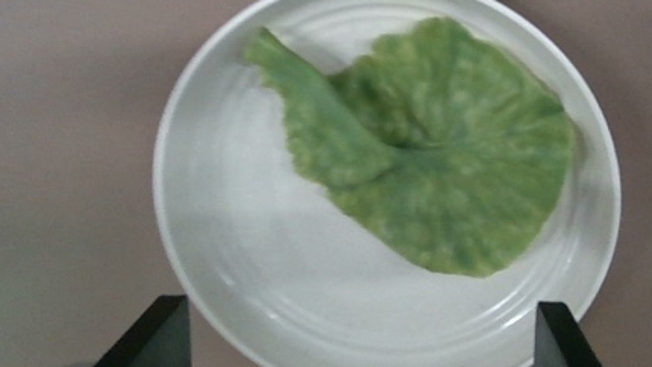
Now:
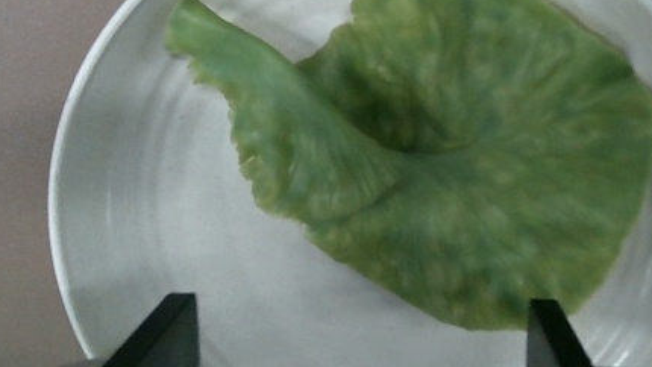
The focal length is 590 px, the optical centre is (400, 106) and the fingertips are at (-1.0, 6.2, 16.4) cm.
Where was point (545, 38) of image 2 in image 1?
[504, 79]
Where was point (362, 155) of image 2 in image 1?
[369, 146]
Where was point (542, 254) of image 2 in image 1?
[487, 225]
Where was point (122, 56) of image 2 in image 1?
[213, 63]
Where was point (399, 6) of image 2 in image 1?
[404, 52]
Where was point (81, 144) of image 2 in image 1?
[181, 119]
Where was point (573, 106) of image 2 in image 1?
[519, 128]
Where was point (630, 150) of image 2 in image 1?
[552, 164]
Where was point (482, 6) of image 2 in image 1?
[464, 51]
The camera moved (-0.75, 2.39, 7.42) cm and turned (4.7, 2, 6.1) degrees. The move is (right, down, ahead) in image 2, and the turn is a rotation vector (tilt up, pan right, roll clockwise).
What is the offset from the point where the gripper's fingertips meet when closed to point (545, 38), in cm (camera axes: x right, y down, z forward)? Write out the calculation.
In image 1: (504, 79)
Lens distortion: small
Corrected for the turn = (504, 79) rotated by (-4.7, -2, -6.1) degrees = (482, 118)
Shift in y = 118 - 38 = 80 px
Pixels from centre = 118 - 106 = 12 px
Depth = (focal length · move down - pixels from centre · move ahead) / shift = (590 · 2.39 - 12 · 7.42) / 80 = (1410.1 - 89.04) / 80 = 1321.06 / 80 = 16.5 cm
Right of the camera = (x - centre x) · depth / focal length = (545 - 400) · 16.5 / 590 = 4.1 cm
Down from the camera = (y - centre y) · depth / focal length = (38 - 106) · 16.5 / 590 = -1.9 cm
From the fingertips = (right, down, depth) - fingertips = (4.1, -1.9, 16.5) - (-1.0, 6.2, 16.4) = (5.1, -8.1, 0.1) cm
Between the fingers? no
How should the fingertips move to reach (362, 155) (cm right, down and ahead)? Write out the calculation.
In image 1: (369, 146)
Lens distortion: small
Corrected for the turn = (369, 146) rotated by (-4.7, -2, -6.1) degrees = (355, 199)
Shift in y = 199 - 155 = 44 px
Pixels from centre = 199 - 106 = 93 px
Depth = (focal length · move down - pixels from centre · move ahead) / shift = (590 · 2.39 - 93 · 7.42) / 44 = (1410.1 - 690.06) / 44 = 720.04 / 44 = 16.4 cm
Right of the camera = (x - centre x) · depth / focal length = (362 - 400) · 16.4 / 590 = -1.1 cm
Down from the camera = (y - centre y) · depth / focal length = (155 - 106) · 16.4 / 590 = 1.4 cm
From the fingertips = (right, down, depth) - fingertips = (-1.1, 1.4, 16.4) - (-1.0, 6.2, 16.4) = (-0.1, -4.8, 0.0) cm
Between the fingers? no
